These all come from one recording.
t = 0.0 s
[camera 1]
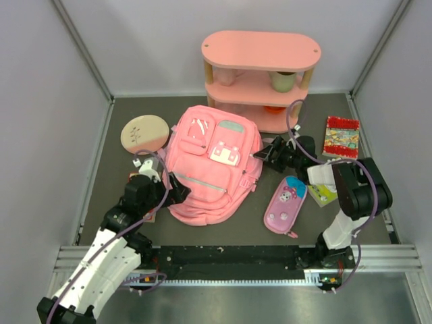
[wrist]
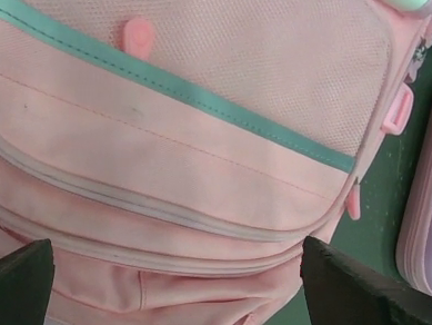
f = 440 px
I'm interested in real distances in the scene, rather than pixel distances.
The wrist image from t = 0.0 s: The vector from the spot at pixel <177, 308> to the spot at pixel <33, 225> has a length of 8.7 cm.
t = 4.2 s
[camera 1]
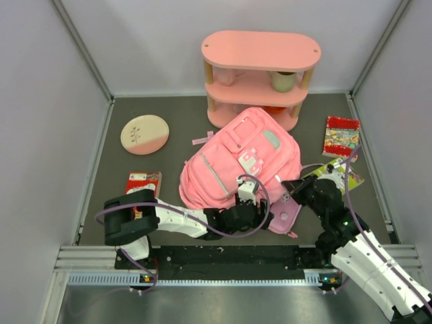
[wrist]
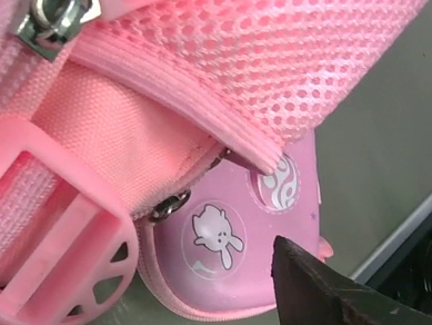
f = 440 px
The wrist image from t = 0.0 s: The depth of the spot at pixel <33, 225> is 17.3 cm.
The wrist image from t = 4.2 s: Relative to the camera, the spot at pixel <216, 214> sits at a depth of 17.4 cm.
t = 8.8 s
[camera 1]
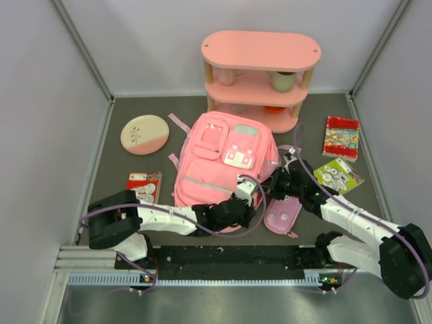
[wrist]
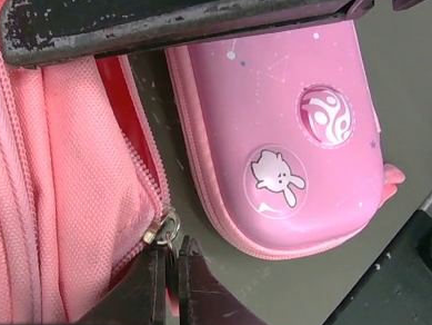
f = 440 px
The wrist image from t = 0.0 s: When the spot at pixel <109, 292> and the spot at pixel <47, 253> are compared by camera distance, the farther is the spot at pixel <109, 292>.
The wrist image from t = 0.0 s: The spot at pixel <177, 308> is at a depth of 21.7 cm.
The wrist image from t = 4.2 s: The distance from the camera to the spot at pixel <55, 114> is 7.5 cm.
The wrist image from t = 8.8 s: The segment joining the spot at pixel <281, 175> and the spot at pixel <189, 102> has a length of 5.1 cm.
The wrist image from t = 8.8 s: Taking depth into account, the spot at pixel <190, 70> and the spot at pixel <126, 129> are 6.6 cm apart.
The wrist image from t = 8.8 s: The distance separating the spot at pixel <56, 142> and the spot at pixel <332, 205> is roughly 12.9 cm.
